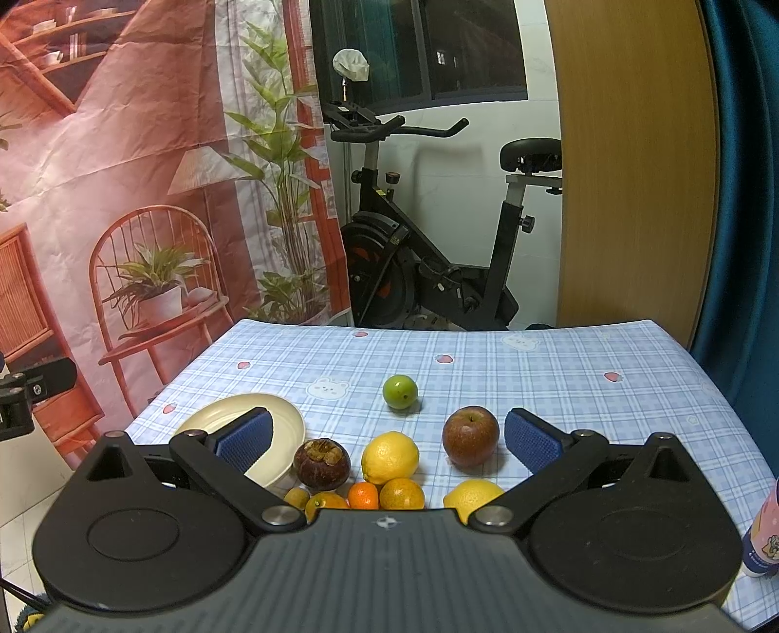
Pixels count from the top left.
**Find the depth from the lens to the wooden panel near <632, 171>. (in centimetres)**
50.3 centimetres.

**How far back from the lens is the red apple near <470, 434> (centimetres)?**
36.0 centimetres.

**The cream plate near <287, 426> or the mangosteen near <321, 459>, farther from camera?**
The cream plate.

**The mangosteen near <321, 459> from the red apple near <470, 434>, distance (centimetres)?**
15.4 centimetres.

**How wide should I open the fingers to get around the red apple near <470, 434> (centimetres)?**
6.4 centimetres.

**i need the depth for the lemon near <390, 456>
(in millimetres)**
347 millimetres.

